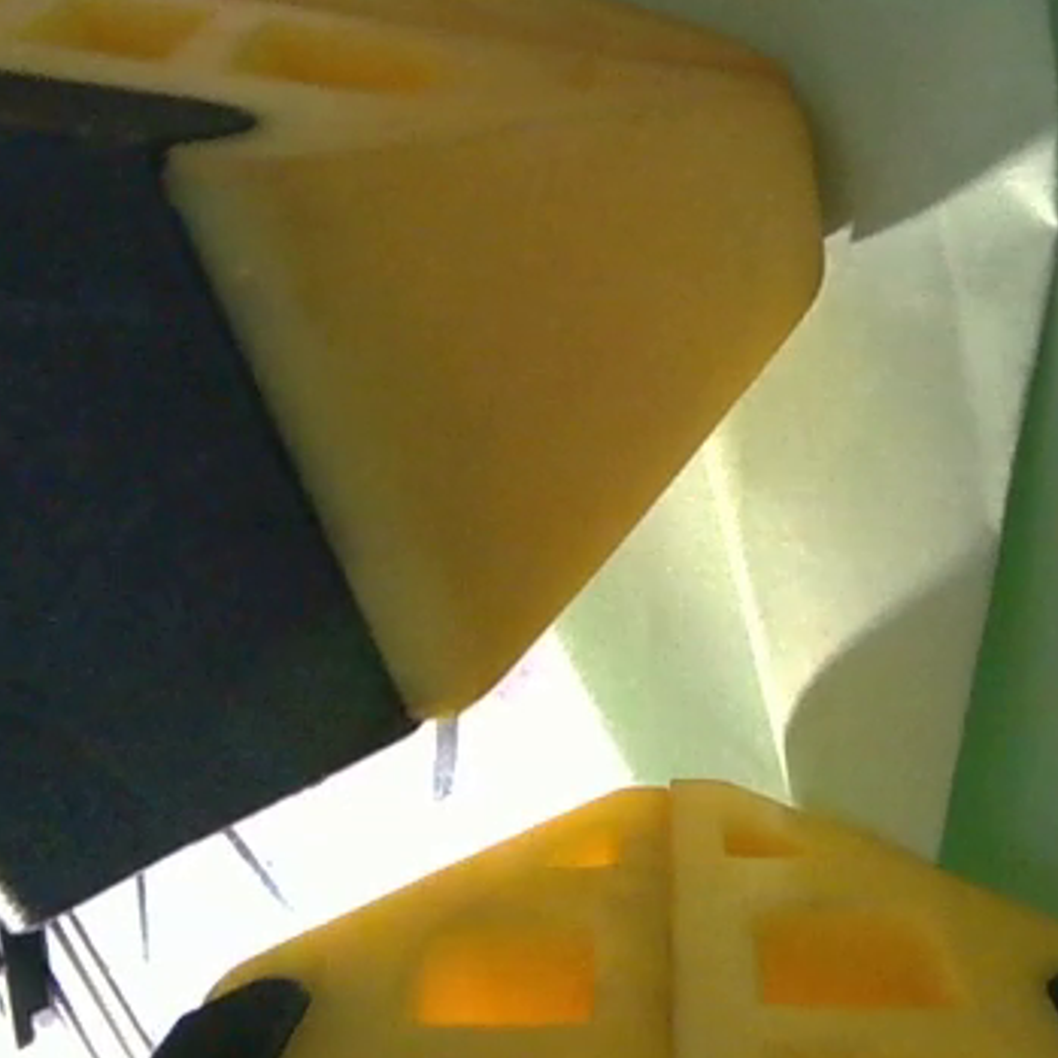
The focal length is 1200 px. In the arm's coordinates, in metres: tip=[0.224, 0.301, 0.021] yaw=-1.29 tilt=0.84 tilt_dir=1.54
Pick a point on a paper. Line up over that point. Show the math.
Paper: pixel (886, 459)
Where the gripper would land: (764, 797)
Offset right in the image: about 0.012 m
Offset up in the image: about 0.032 m
Image right, in the arm's axes = (cos(yaw), sin(yaw)) = (cos(-1.29), sin(-1.29)) = (0.277, -0.961)
Image up, in the arm's axes = (-sin(yaw), cos(yaw)) = (0.961, 0.277)
Move = offset right * image right + offset up * image up = 0.012 * (0.277, -0.961) + 0.032 * (0.961, 0.277) = (0.034, -0.003) m
Target = tip + move = (0.224, 0.301) + (0.034, -0.003) = (0.258, 0.298) m
Distance to move = sqrt(0.034^2 + (-0.003)^2) = 0.034 m
Lined up before the move (within 0.02 m)? 0.034 >= 0.02, so no
